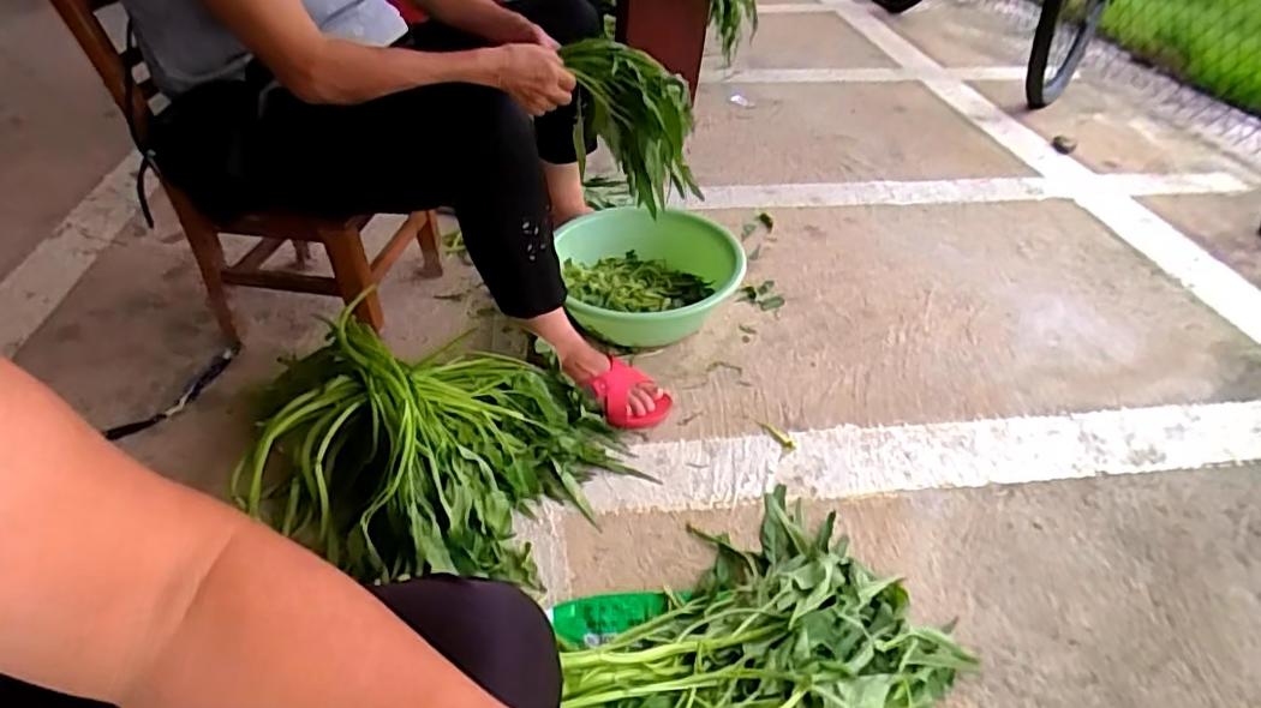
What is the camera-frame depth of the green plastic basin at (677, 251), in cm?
120.9
